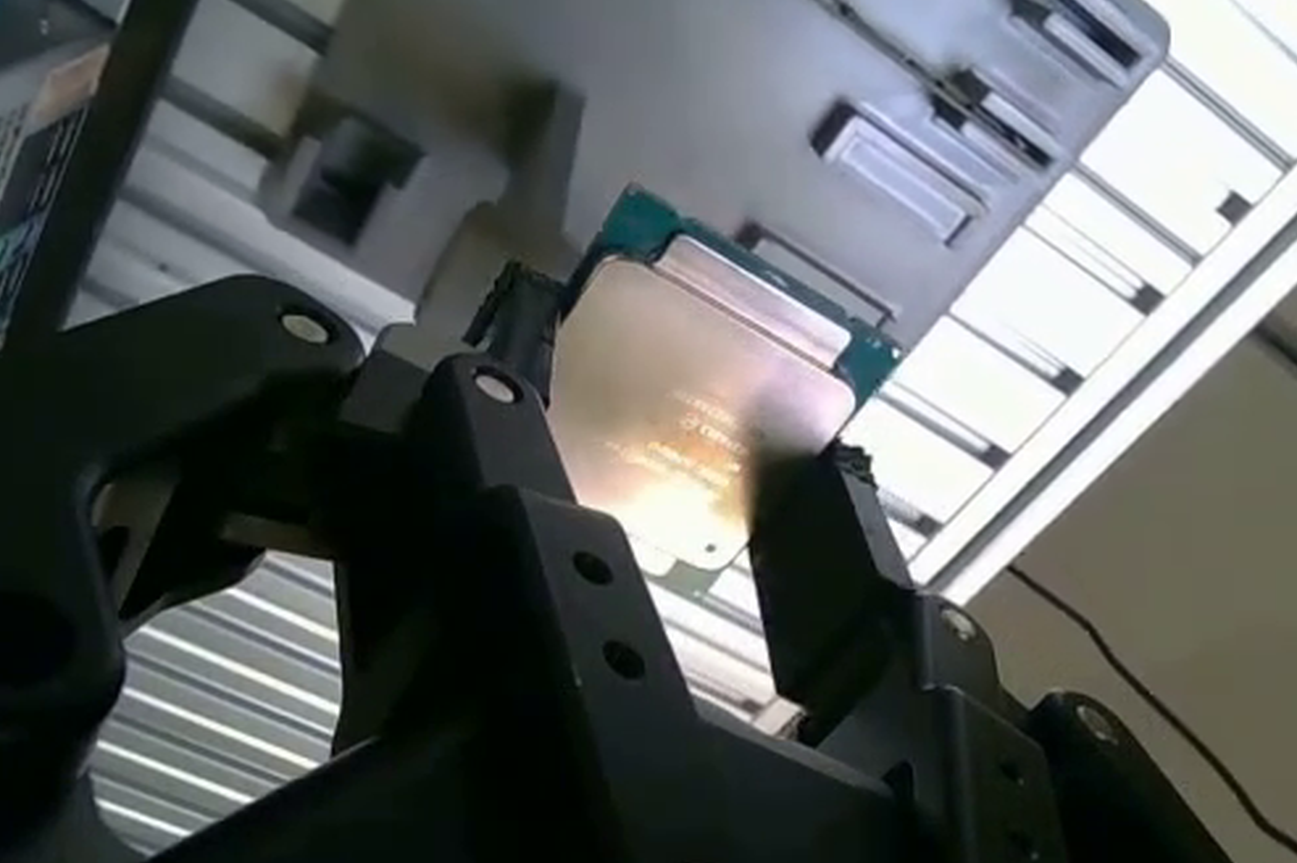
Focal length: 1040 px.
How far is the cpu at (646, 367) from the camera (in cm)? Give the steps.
Actual size ~ 3.6 cm
Edge pixels: (553, 305), (772, 451)
Size in the image = sqrt((772 - 553)**2 + (451 - 305)**2) = 263 px
Depth = focal length * actual size / size in the image = 1040 * 3.6 / 263 = 14.2 cm
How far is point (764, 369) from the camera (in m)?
0.138
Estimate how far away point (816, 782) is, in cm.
8.6
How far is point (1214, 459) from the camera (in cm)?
133.4
